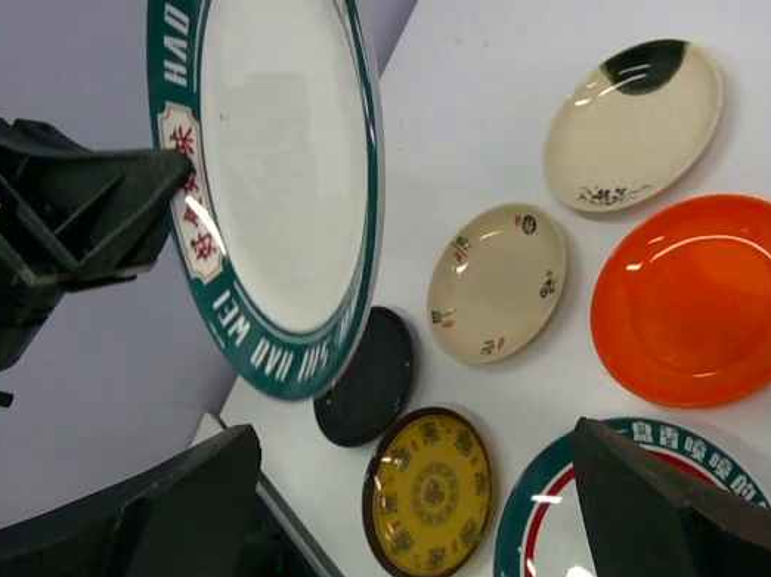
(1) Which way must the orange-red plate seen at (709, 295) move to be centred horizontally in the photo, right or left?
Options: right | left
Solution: left
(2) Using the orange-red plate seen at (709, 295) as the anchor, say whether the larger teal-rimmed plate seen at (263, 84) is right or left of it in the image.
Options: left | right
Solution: left
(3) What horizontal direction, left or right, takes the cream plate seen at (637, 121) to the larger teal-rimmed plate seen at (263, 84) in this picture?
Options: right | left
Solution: left
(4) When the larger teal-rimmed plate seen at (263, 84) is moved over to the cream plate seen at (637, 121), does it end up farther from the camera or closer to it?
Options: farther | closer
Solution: farther
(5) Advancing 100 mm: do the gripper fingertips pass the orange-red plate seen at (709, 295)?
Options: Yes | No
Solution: No
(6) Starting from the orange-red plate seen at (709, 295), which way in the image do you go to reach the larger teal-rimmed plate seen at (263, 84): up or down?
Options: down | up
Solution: up
